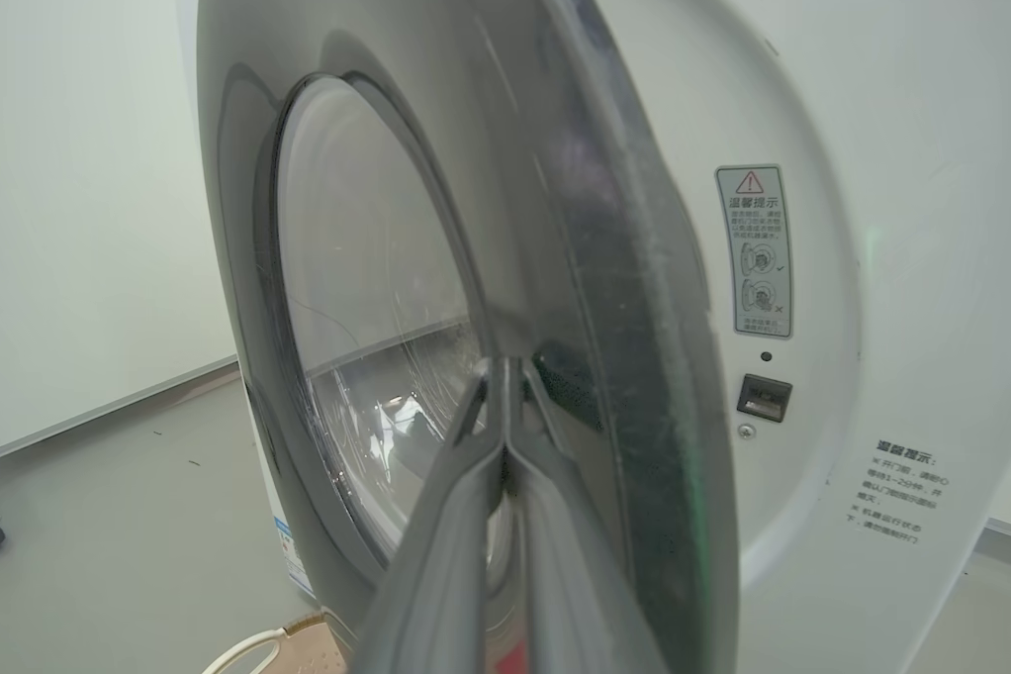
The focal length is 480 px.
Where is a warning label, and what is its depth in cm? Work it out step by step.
Position in the image: (751, 187)
Opposite edges: (748, 166), (769, 335)
Span in pixels = √((769 - 748)² + (335 - 166)²) = 170 px
Real span ≈ 7.6 cm
Distance from the camera = focal length · real span / span in pixels = 480 · 7.6 / 170 = 21.5 cm
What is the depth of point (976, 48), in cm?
14.4
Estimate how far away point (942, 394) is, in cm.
18.1
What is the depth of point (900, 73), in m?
0.158
